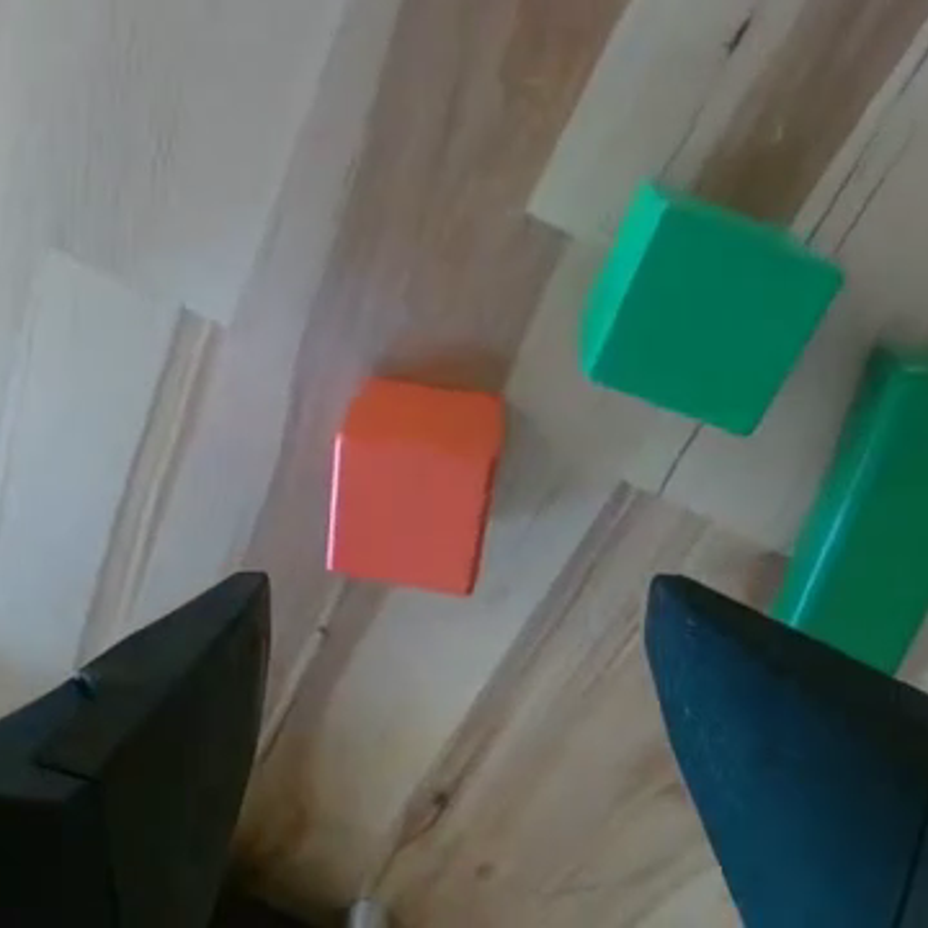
Input: Shove the green bar away from the green cube at (705, 305): does it go right or left in this picture?
1. left
2. right
Output: 2. right
Input: In pixel coordinates with the origin at the top-left and y increasing downward, which has the smaller y value: the green bar or the green cube at (705, 305)?
1. the green cube
2. the green bar
Output: 1. the green cube
Input: If a plan requires the green bar to be right of the gripper in the camera view, is that requirement met?
1. yes
2. no
Output: 1. yes
Input: Scanning the image right to left, which of the green cube at (705, 305) or the red cube at (413, 483) would the arm reach last?
1. the green cube
2. the red cube
Output: 2. the red cube
